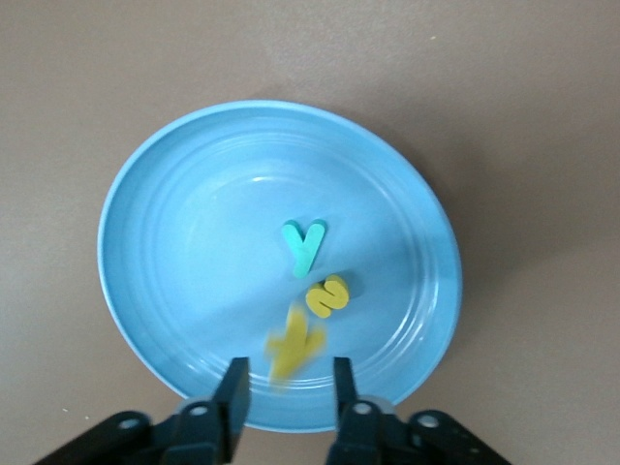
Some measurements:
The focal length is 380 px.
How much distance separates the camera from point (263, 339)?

Its depth is about 0.233 m.

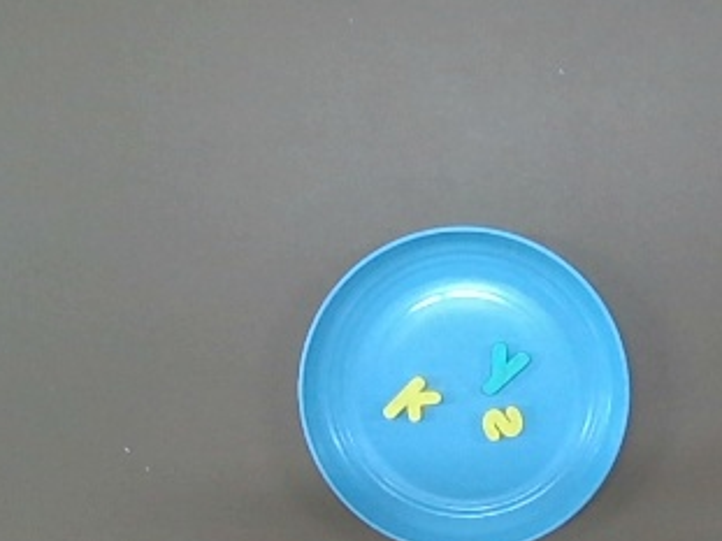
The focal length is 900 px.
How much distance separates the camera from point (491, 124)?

Its depth is about 0.553 m.

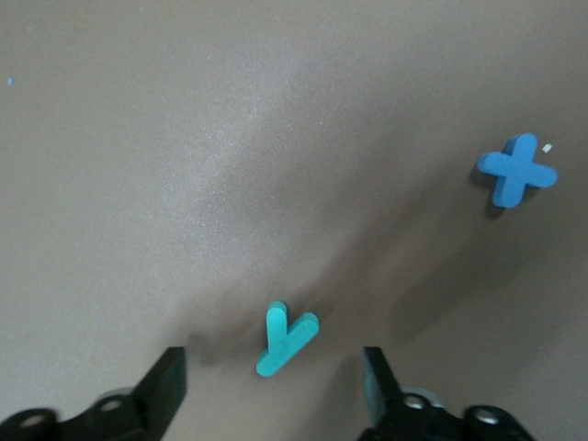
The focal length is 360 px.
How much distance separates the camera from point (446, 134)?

Its depth is about 0.151 m.

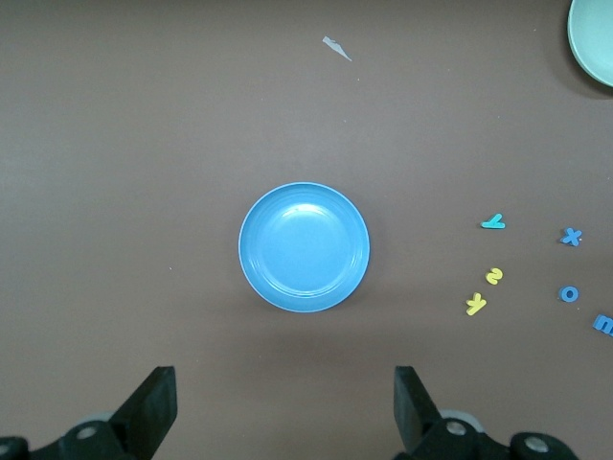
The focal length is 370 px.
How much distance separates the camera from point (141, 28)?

Its depth is about 0.570 m.

